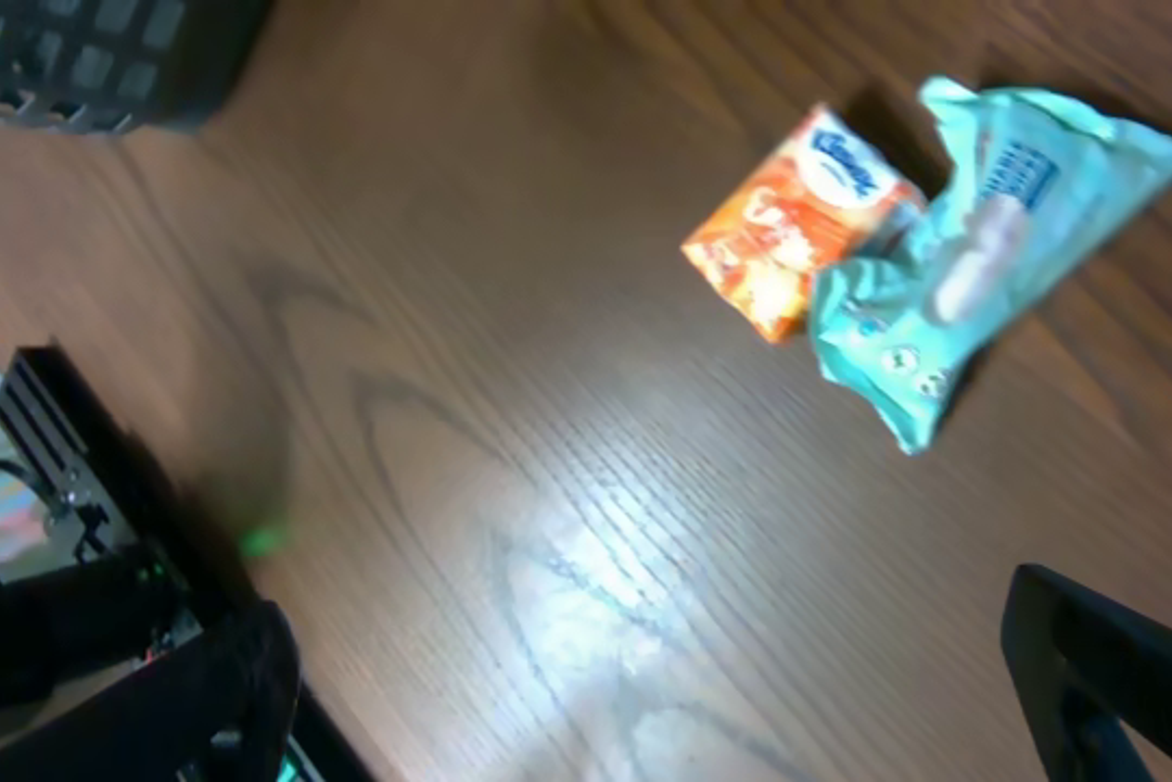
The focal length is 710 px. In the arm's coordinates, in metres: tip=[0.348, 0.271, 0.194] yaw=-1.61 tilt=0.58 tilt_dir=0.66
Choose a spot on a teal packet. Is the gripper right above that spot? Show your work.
Teal packet: pixel (982, 207)
Going straight down, the gripper lands at: (826, 477)
Gap right in the image ≈ 0.053 m
Gap up in the image ≈ 0.092 m
Image right, in the arm's axes = (cos(yaw), sin(yaw)) = (cos(-1.61), sin(-1.61)) = (-0.039, -0.999)
Image up, in the arm's axes = (-sin(yaw), cos(yaw)) = (0.999, -0.039)
Move = gap right * image right + gap up * image up = 0.053 * (-0.039, -0.999) + 0.092 * (0.999, -0.039) = (0.090, -0.057) m
Target = tip + move = (0.348, 0.271) + (0.090, -0.057) = (0.438, 0.214) m
Distance to move = sqrt(0.090^2 + (-0.057)^2) = 0.107 m
Lined up (within 0.02 m)? 0.107 >= 0.02, so no
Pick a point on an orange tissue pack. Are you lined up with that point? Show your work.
Orange tissue pack: pixel (795, 218)
Going straight down, the gripper lands at: (826, 477)
Gap right in the image ≈ -0.006 m
Gap up in the image ≈ 0.096 m
Image right, in the arm's axes = (cos(yaw), sin(yaw)) = (cos(-1.61), sin(-1.61)) = (-0.039, -0.999)
Image up, in the arm's axes = (-sin(yaw), cos(yaw)) = (0.999, -0.039)
Move = gap right * image right + gap up * image up = -0.006 * (-0.039, -0.999) + 0.096 * (0.999, -0.039) = (0.096, 0.002) m
Target = tip + move = (0.348, 0.271) + (0.096, 0.002) = (0.444, 0.273) m
Distance to move = sqrt(0.096^2 + 0.002^2) = 0.096 m
Lined up (within 0.02 m)? 0.096 >= 0.02, so no
